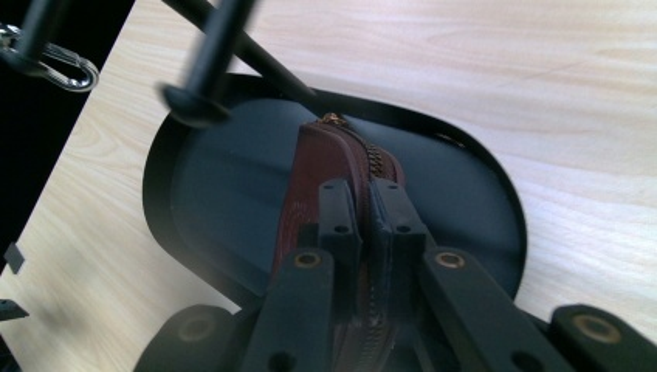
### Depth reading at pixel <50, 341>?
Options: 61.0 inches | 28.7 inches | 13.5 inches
13.5 inches

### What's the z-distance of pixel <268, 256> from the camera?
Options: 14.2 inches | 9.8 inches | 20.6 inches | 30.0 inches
9.8 inches

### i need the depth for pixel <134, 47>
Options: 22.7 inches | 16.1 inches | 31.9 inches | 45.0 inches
16.1 inches

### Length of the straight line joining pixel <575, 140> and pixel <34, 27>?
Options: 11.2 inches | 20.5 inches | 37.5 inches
11.2 inches

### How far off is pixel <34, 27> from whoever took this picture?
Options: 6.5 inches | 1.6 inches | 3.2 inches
6.5 inches

